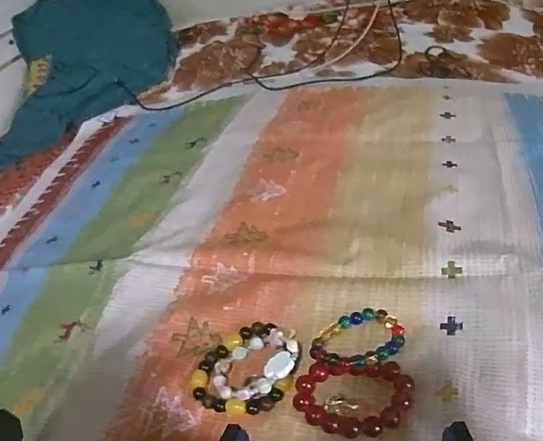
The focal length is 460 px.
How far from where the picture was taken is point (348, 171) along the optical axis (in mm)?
487

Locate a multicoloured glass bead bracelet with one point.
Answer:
(362,336)

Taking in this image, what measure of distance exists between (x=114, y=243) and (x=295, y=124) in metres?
0.275

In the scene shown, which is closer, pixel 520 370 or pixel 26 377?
pixel 520 370

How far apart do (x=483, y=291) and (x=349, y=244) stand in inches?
4.88

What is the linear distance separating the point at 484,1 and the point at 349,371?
0.842m

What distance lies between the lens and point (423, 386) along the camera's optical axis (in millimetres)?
266

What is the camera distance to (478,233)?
0.366 metres

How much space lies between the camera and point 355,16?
2.962 feet

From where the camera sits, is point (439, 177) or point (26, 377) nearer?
point (26, 377)

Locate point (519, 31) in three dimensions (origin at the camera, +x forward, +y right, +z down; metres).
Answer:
(0.724, 0.434, -0.383)

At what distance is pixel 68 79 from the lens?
89.0 cm

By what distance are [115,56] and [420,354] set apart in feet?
2.966

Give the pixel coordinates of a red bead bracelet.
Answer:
(355, 403)

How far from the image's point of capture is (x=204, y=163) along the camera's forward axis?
0.574 m

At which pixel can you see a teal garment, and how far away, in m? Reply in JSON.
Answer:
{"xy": [92, 48], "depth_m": 0.945}

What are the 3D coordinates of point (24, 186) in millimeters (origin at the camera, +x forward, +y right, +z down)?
(716, -429, -81)

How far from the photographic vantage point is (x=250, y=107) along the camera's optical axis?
0.680 m

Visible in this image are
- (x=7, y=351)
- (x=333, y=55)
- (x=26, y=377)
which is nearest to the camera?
(x=26, y=377)

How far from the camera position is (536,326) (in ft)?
0.904
